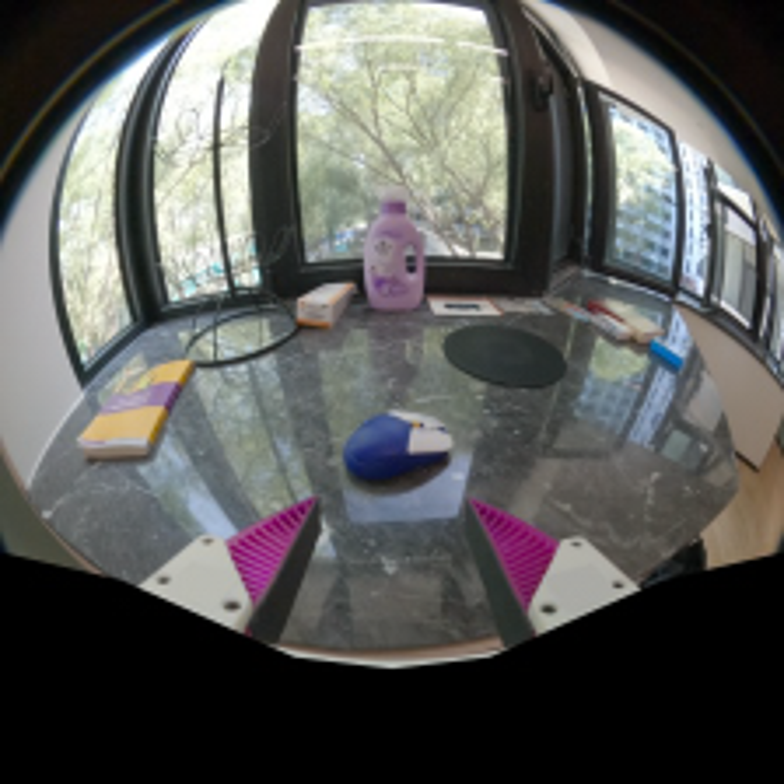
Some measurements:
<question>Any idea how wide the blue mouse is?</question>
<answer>approximately 5.3 centimeters</answer>
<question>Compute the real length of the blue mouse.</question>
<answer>approximately 10.7 centimeters</answer>
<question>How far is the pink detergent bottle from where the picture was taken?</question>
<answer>approximately 61.1 centimeters</answer>
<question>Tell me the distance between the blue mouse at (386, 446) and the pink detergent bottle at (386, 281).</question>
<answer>approximately 43.6 centimeters</answer>
